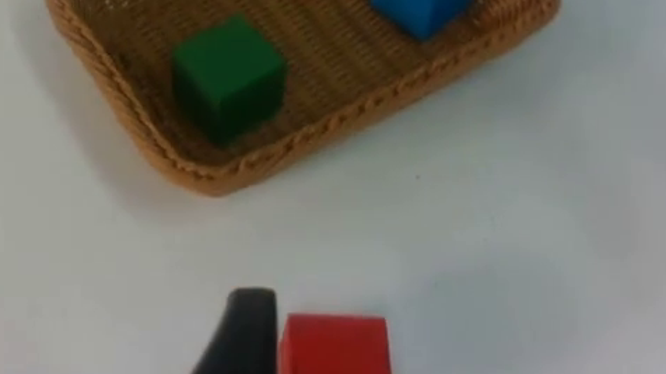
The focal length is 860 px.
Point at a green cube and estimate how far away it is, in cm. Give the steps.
Position in the image: (230, 73)
Edge pixels: (181, 107), (276, 50)
Apparent span = √((276 - 181)² + (107 - 50)²) = 111 px
Actual span ≈ 6.8 cm
Distance from the camera = focal length · actual span / apparent span = 860 · 6.8 / 111 = 52.7 cm
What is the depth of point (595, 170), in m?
0.55
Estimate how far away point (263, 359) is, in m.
0.09
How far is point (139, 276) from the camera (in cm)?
48.3
